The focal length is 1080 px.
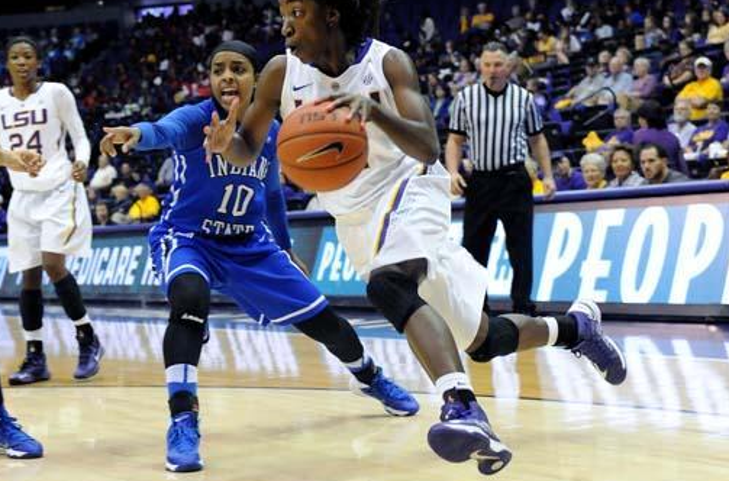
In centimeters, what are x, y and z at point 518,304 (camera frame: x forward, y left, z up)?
(736, -104, -43)

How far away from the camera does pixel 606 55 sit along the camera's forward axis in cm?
1502

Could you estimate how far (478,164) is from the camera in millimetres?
7421

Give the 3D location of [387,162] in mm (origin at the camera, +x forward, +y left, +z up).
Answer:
(3603, -77, 258)

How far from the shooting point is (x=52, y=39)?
35840 mm

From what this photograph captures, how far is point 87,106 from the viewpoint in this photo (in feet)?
100.0

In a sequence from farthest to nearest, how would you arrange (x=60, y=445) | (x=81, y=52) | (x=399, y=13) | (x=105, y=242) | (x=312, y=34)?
1. (x=81, y=52)
2. (x=399, y=13)
3. (x=105, y=242)
4. (x=60, y=445)
5. (x=312, y=34)

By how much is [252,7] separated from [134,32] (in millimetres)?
5027

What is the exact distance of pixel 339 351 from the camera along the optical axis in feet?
14.8

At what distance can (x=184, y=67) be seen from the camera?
30.7m

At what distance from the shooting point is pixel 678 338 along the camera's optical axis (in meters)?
6.90

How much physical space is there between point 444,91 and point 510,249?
11.1 meters

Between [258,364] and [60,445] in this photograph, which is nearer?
[60,445]

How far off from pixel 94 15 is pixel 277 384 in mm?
34201

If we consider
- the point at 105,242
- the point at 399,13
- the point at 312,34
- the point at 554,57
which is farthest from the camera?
the point at 399,13

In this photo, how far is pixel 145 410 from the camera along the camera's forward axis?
4956mm

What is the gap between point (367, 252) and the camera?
354 cm

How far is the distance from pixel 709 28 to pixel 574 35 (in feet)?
13.2

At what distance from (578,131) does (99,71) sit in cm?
2383

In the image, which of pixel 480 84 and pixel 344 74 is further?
pixel 480 84

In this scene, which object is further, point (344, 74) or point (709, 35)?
point (709, 35)

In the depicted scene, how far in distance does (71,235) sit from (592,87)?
1000 cm

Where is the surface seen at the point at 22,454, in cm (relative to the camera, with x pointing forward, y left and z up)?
(382, 121, -76)
